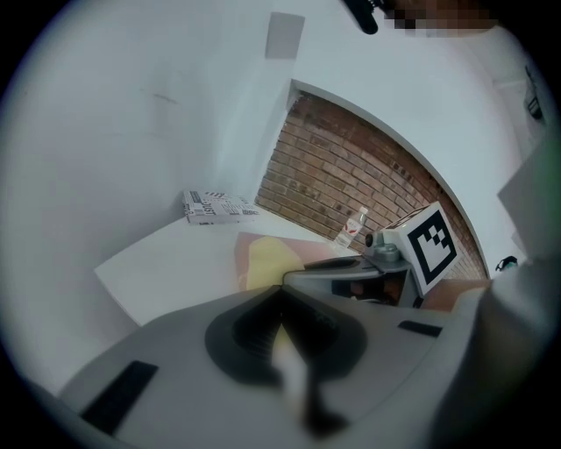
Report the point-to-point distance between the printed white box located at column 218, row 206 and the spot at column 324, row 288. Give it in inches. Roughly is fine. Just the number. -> 16
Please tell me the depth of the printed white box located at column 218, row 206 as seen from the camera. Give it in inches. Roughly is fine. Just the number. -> 17
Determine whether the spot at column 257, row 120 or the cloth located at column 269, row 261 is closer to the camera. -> cloth located at column 269, row 261
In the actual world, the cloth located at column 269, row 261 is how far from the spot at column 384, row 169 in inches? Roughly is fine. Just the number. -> 36
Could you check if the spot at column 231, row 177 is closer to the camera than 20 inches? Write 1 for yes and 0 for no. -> 0
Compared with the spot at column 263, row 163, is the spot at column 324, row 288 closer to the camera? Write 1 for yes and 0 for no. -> 1
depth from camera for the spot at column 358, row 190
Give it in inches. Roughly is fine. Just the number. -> 29
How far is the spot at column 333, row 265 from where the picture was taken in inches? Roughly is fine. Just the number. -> 7
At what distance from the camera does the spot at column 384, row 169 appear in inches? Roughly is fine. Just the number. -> 26
